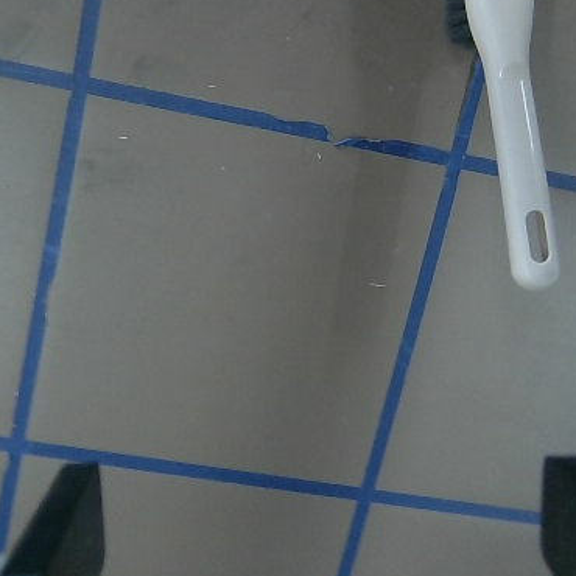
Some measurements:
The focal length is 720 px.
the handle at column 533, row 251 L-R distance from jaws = right 14 centimeters
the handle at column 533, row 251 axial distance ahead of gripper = 24 centimeters
